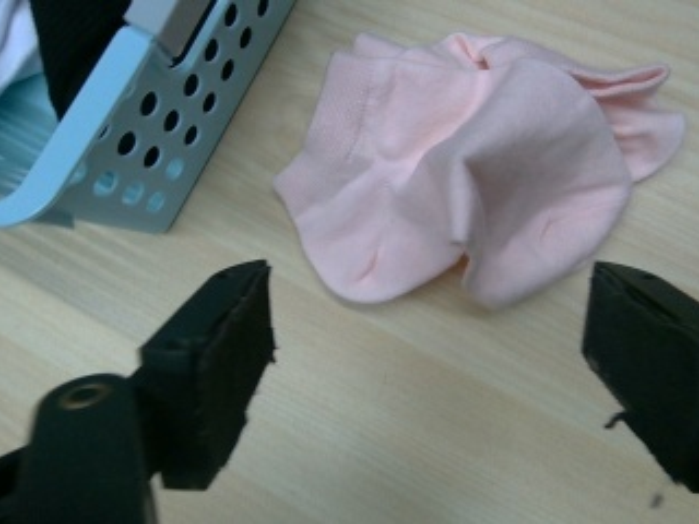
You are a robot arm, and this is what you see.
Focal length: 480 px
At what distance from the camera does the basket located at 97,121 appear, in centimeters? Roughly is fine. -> 13
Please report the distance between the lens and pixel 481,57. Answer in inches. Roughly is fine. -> 8
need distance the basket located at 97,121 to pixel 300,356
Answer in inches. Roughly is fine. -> 4
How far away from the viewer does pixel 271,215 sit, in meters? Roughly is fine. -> 0.21
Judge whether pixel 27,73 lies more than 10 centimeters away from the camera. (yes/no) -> yes
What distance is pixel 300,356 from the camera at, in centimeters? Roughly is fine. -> 20
